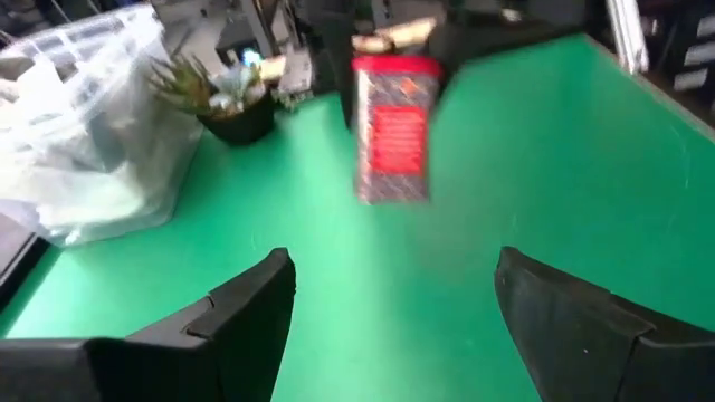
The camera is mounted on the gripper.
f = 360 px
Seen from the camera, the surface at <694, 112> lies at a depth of 14.1 in.
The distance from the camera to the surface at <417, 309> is 10.9 in.
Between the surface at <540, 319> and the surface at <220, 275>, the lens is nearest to the surface at <540, 319>.
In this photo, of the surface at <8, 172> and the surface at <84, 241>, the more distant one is the surface at <84, 241>.
